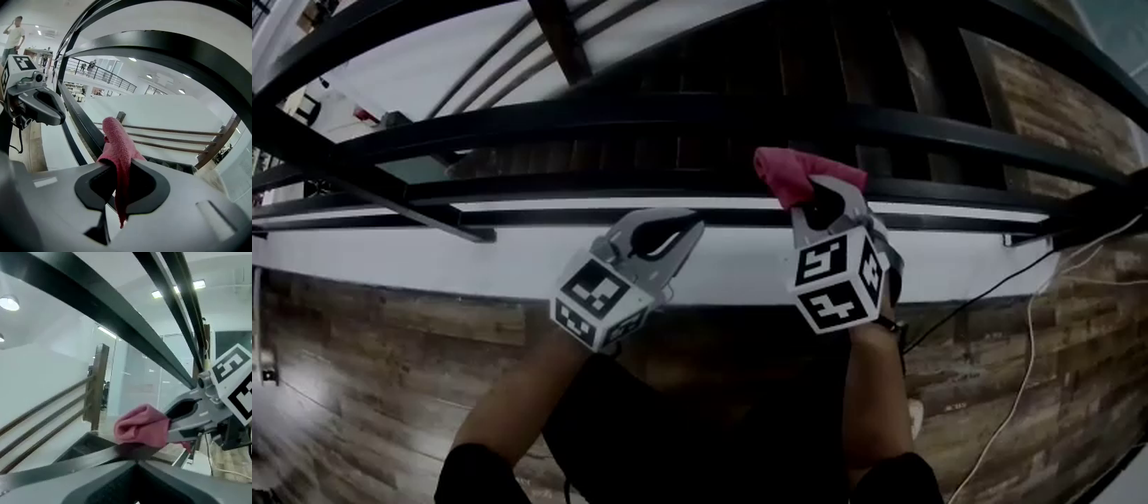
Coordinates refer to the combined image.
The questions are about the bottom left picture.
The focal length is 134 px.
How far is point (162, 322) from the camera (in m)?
3.15
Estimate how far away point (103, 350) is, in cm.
171.3
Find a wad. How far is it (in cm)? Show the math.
Position in the image: (141, 426)
Edges: (116, 422), (170, 428)
Size in pixels = √((170 - 116)² + (428 - 422)²) = 54 px
Actual size ≈ 8.3 cm
Depth = focal length · actual size / size in pixels = 134 · 8.3 / 54 = 20.6 cm
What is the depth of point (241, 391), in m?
0.13
